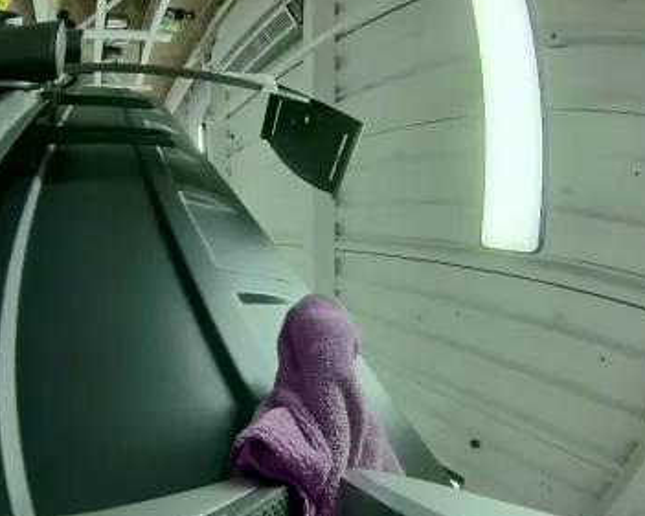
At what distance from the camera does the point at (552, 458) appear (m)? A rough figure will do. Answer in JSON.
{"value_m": 0.9}

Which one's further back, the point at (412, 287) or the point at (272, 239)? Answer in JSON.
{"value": "point at (272, 239)"}

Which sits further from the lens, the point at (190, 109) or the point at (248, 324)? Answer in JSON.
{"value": "point at (190, 109)"}

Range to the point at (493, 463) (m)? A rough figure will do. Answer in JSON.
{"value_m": 1.1}

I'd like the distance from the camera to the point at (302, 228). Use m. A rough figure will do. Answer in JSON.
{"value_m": 2.3}

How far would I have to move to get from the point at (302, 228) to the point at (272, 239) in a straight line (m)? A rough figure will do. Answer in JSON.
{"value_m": 0.5}

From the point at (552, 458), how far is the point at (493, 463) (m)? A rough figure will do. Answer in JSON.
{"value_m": 0.3}

